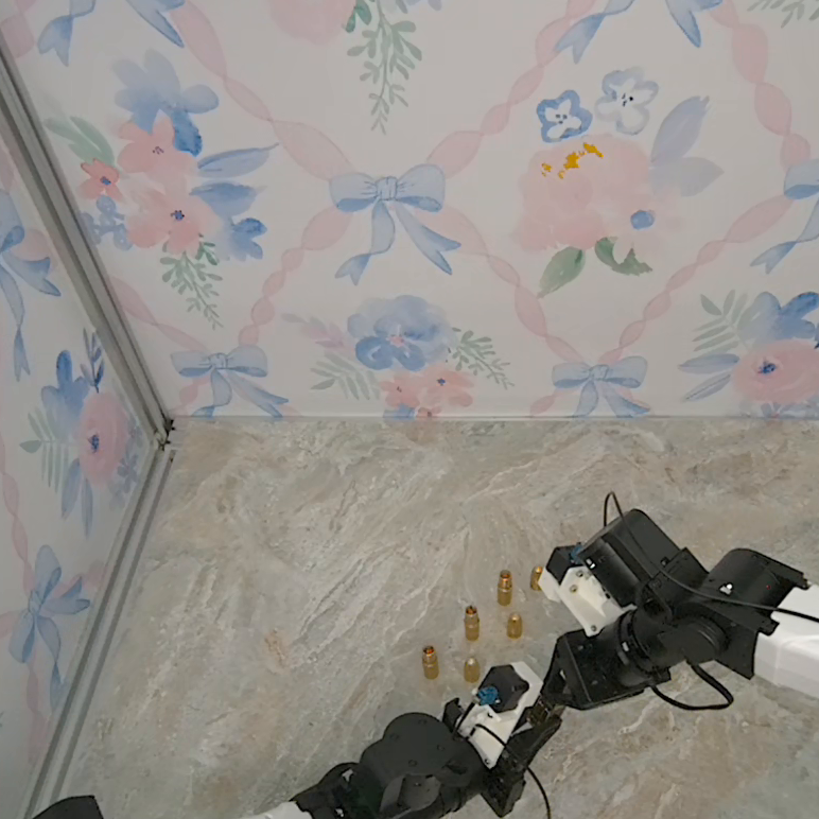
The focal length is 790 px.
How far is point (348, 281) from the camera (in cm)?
107.9
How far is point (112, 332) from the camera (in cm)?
110.3
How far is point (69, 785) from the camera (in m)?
0.892
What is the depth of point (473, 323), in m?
1.137
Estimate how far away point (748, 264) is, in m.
1.064
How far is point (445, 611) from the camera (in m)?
1.027
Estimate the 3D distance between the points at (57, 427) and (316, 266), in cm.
38.8
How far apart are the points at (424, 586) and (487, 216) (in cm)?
48.3
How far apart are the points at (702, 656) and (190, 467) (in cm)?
87.9
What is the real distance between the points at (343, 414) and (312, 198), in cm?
35.9
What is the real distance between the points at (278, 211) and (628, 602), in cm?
69.0
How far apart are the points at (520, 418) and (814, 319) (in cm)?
45.0
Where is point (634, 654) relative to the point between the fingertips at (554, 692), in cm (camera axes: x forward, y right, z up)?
-12.1, 5.7, 6.1
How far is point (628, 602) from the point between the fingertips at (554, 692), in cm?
18.4
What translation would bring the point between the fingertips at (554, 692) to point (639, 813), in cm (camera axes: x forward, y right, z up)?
8.7, 10.0, -15.3
